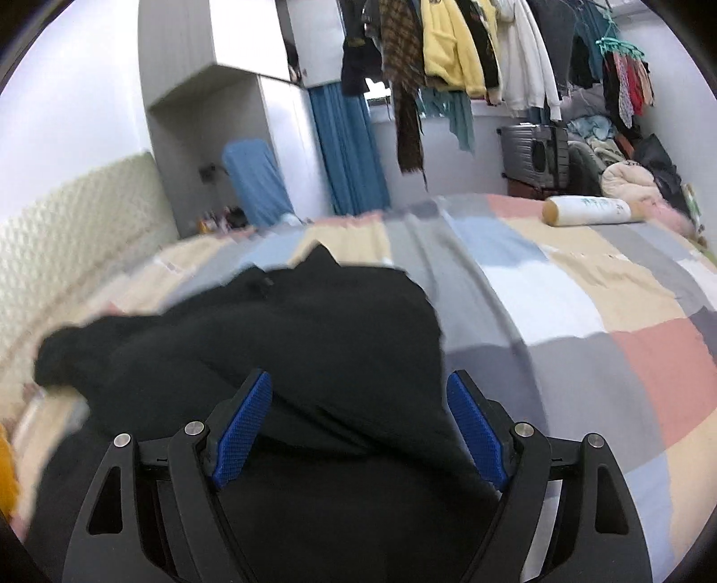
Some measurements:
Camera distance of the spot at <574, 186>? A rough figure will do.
Depth: 46 inches.
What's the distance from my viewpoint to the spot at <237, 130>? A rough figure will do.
It's roughly 44 inches from the lens.
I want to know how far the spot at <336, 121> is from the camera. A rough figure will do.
Roughly 65 inches from the viewpoint.
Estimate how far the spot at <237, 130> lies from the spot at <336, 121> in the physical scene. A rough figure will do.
Looks like 32 inches.
